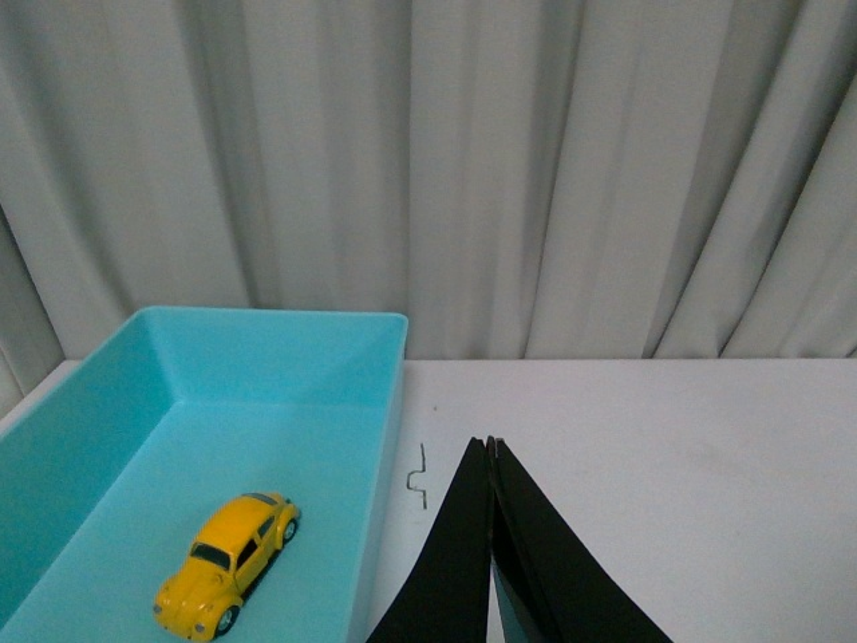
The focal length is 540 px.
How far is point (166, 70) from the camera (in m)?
0.401
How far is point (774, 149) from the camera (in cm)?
44.8
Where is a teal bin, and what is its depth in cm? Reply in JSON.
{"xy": [201, 407], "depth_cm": 50.9}
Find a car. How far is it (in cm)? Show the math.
Position in the image: (197, 606)
Endpoints: (193, 541), (253, 582)
Size in the image = sqrt((253 - 193)^2 + (582 - 541)^2) = 73 px
Physical size: about 4.5 cm
Depth = focal length * physical size / size in the image = 540 * 4.5 / 73 = 33.3 cm
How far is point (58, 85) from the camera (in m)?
0.427
